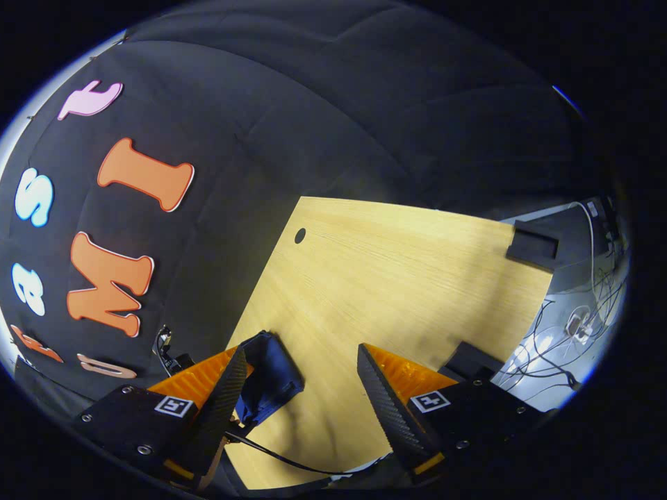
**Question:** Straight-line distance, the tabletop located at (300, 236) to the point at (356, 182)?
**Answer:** I get 27.5 cm.

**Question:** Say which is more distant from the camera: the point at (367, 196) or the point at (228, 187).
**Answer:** Probably the point at (367, 196).

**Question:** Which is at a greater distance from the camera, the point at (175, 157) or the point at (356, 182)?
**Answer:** The point at (356, 182), I'd say.

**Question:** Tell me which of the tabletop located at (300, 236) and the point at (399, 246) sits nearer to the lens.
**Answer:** The point at (399, 246), I think.

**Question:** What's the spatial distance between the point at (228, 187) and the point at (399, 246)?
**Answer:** I get 48.3 cm.

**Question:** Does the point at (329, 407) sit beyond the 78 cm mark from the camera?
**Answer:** no

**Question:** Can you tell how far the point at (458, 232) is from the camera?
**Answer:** It's about 32.7 cm away.

